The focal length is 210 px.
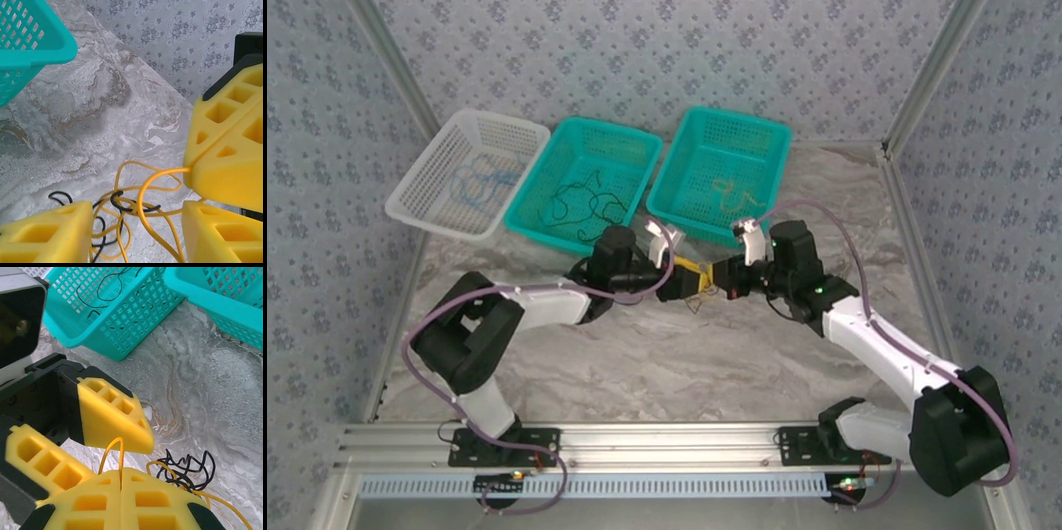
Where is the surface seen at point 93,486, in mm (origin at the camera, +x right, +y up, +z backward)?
(-13, -31, -74)

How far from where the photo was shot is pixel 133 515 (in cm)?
5.8

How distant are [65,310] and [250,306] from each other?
0.378 m

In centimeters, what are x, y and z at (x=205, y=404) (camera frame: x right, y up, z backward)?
(8.8, -0.8, -26.3)

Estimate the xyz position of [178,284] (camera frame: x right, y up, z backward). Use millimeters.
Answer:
(47, 114, -217)

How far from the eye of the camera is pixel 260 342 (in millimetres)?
229

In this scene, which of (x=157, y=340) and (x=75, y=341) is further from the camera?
(x=157, y=340)

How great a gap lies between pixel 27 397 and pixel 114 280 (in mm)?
429

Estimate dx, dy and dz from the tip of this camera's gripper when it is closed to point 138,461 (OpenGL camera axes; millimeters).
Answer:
(14, -44, -180)

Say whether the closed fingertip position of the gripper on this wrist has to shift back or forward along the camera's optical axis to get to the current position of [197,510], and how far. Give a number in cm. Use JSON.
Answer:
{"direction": "back", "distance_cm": 3.2}

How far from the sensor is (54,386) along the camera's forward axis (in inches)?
5.74

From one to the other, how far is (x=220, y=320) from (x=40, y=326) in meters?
0.208

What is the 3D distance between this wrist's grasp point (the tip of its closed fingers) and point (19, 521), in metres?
0.068

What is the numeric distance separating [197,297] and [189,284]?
0.070 feet

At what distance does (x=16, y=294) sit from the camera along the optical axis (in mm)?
88

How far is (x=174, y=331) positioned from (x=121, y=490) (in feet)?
0.992

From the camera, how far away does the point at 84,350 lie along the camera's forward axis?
42.8cm

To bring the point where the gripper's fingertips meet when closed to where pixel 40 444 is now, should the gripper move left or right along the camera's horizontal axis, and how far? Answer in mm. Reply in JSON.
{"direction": "left", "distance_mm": 39}

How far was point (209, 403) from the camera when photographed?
0.261 metres

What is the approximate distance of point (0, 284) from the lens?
0.083m

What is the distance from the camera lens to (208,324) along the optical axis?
30.9cm

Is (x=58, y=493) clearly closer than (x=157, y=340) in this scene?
Yes

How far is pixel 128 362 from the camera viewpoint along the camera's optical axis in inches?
13.93

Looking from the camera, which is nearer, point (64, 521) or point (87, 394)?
point (64, 521)

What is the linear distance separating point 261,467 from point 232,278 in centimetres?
22.1

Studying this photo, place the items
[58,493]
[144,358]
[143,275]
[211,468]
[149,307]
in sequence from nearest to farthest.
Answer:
[58,493], [211,468], [143,275], [149,307], [144,358]

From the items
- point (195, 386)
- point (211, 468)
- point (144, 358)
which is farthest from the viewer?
point (144, 358)
